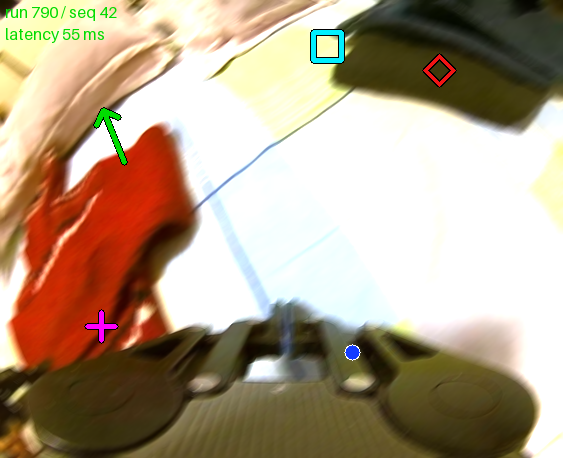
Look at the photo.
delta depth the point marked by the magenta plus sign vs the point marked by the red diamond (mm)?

53

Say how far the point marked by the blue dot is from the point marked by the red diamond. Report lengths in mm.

255

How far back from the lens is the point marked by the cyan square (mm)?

250

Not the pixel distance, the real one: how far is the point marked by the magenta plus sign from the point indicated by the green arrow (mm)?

356

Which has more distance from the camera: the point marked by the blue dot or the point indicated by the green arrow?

point indicated by the green arrow

